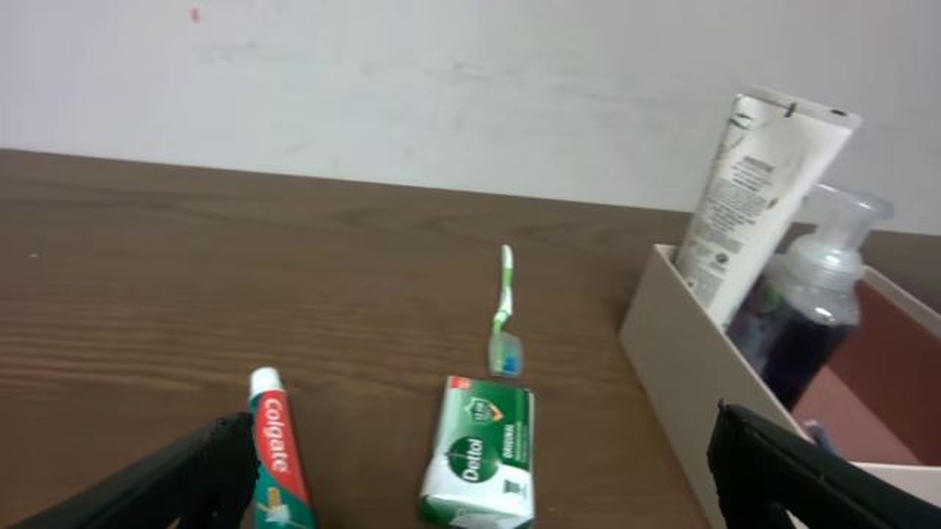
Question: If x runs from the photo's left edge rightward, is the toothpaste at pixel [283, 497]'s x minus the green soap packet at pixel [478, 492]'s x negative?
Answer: Yes.

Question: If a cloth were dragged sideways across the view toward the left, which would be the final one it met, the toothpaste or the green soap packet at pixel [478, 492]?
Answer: The toothpaste.

